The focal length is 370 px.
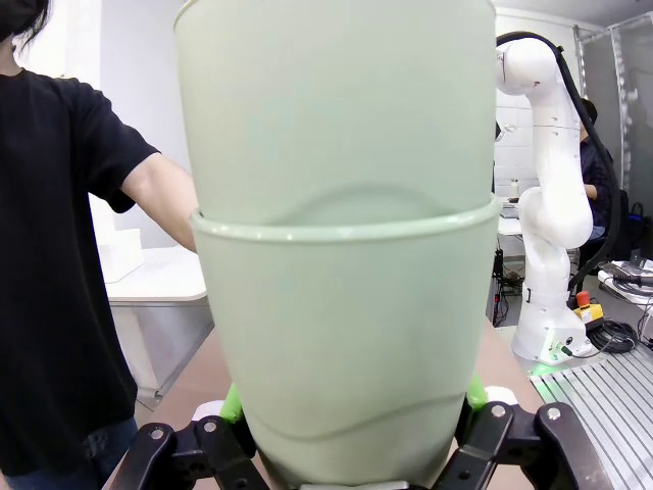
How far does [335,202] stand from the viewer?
0.06 meters

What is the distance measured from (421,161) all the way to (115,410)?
67.4 cm

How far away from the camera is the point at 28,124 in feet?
1.20

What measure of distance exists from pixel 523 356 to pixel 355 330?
2.929 feet

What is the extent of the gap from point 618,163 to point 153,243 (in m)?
4.03

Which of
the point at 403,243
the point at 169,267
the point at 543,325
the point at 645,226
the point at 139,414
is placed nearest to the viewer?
the point at 403,243

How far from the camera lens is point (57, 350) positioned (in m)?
0.42

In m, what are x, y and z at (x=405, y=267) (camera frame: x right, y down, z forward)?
(0.014, 0.003, 0.067)

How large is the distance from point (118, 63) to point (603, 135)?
4.17 m

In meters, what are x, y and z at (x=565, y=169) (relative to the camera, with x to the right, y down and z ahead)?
(0.477, -0.164, 0.625)

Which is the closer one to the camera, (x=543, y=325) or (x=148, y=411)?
(x=543, y=325)

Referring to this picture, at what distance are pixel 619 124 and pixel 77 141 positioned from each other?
402.2 cm

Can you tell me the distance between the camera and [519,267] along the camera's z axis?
3568 millimetres

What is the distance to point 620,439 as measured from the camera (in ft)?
1.53

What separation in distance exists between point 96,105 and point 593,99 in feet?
13.91

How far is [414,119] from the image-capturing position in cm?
6.1

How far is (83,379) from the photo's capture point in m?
0.47

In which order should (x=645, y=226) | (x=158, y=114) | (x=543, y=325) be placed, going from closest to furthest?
(x=543, y=325)
(x=158, y=114)
(x=645, y=226)

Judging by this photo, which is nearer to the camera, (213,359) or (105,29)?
(213,359)

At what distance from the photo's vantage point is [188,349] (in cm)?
244.7

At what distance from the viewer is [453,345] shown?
0.261 ft

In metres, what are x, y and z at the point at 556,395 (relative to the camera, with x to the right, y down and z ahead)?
(0.483, 0.304, 0.637)

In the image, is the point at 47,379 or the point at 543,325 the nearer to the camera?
the point at 47,379
